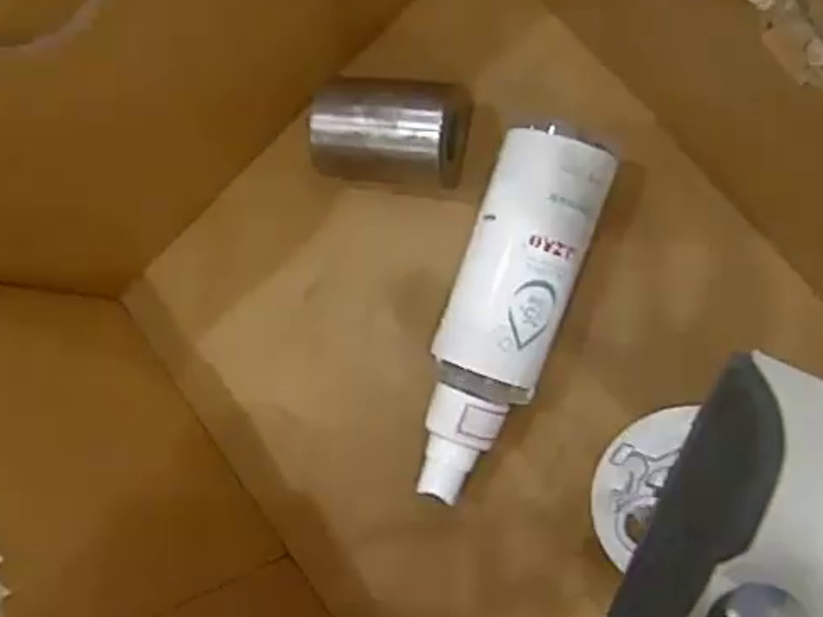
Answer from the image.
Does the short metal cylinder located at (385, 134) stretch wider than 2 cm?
Yes.
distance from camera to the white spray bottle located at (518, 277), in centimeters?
Estimated at 27 cm.
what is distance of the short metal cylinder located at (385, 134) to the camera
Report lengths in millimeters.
Its depth is about 300 mm.
